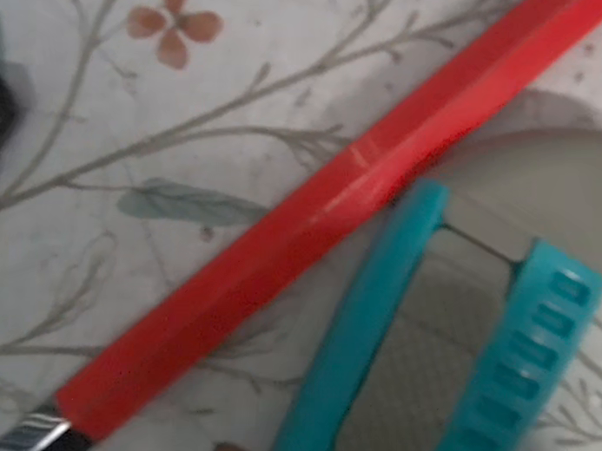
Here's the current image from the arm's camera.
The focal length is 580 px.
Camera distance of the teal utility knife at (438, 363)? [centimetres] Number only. 7.8
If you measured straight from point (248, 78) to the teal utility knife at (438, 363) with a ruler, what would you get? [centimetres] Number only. 5.3
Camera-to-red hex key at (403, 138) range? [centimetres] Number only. 8.7
